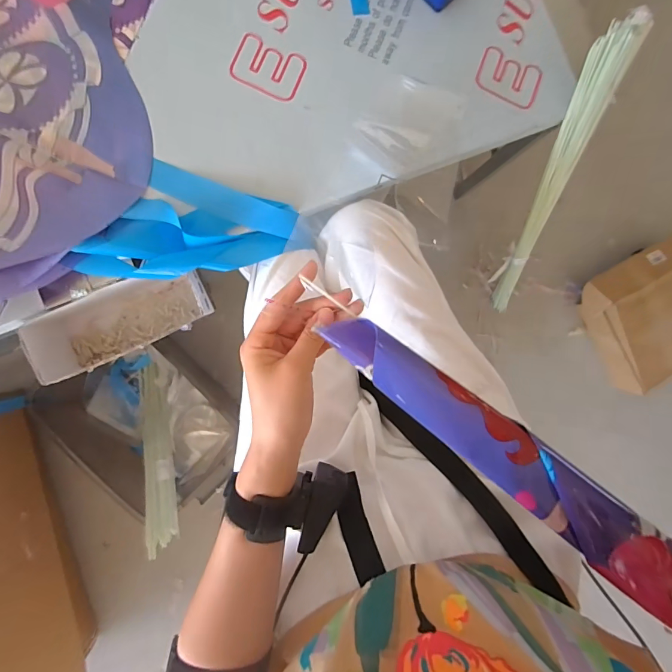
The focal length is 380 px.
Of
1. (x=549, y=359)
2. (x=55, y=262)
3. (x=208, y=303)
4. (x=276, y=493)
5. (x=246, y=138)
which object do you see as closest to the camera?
(x=276, y=493)

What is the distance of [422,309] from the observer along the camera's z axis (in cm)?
45.0

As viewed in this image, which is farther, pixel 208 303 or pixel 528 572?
pixel 208 303

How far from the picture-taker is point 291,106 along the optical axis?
0.490 metres

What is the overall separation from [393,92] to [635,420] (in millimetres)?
1008

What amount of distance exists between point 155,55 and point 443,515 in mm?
644

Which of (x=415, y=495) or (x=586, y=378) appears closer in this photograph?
(x=415, y=495)

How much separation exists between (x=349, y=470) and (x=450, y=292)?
2.453ft

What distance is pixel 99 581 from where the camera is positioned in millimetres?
929

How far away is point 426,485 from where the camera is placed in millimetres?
370

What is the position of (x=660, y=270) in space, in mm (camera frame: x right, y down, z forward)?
(893, -184, 1001)

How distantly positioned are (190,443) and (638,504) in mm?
904

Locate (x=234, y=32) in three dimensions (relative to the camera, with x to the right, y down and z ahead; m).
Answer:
(-0.139, -0.417, 0.481)

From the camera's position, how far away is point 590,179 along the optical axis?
3.529 ft

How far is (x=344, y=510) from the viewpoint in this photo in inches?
14.16

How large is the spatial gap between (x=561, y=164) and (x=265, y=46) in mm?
510

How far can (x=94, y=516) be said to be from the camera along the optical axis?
91.3 cm

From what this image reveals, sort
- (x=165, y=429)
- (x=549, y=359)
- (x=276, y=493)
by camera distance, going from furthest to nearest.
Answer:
1. (x=549, y=359)
2. (x=165, y=429)
3. (x=276, y=493)

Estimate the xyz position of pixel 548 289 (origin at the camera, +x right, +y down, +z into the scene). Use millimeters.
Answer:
(599, -135, 1035)

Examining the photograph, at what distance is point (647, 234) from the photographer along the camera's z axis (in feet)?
3.471

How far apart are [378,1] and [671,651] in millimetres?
822

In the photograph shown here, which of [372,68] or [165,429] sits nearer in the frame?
[372,68]

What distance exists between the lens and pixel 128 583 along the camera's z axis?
959 millimetres
